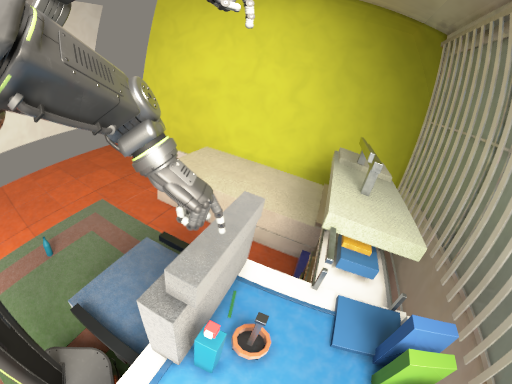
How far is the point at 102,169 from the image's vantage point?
291.5cm

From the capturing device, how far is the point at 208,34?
2.875 m

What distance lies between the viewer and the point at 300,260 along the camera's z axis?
2042mm

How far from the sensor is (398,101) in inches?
94.94

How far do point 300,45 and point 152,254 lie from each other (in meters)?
2.887

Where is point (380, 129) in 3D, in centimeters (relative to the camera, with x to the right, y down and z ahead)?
(160.8, -80.7, 263.4)

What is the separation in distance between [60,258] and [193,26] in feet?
11.563

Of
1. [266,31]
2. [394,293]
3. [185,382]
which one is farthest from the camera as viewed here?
[266,31]

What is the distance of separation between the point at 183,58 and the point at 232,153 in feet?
5.769

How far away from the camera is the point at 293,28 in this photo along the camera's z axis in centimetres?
249.9

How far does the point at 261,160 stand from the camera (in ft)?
11.074

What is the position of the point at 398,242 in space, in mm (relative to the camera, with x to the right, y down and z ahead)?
(704, 250, 982)

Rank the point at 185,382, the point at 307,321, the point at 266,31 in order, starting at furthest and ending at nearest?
the point at 266,31 → the point at 307,321 → the point at 185,382

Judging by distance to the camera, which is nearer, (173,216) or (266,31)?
(173,216)

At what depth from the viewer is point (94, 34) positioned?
3.523 metres

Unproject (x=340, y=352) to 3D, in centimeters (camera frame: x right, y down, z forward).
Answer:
(30.3, 57.5, 65.7)

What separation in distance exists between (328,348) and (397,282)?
1785 millimetres

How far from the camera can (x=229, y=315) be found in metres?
0.737

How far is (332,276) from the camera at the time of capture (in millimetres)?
1059

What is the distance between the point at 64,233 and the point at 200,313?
2.007 meters

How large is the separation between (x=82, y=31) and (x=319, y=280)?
6.061 meters

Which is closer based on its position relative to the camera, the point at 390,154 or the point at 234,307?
the point at 234,307

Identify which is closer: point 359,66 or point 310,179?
point 359,66
